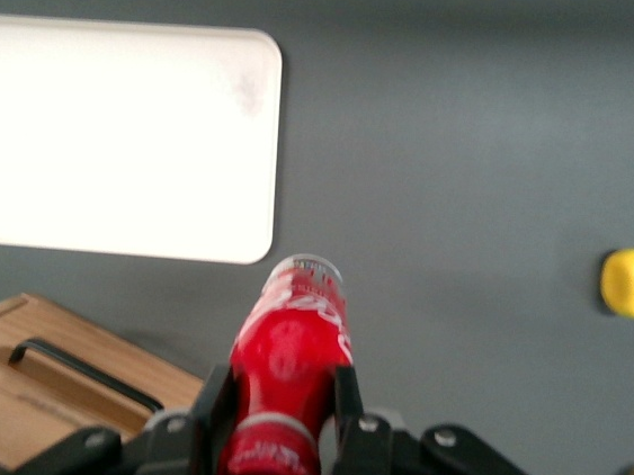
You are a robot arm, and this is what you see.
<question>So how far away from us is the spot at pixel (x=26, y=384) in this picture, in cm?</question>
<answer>41.1 cm</answer>
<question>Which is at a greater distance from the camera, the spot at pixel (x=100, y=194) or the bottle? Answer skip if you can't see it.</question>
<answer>the spot at pixel (x=100, y=194)</answer>
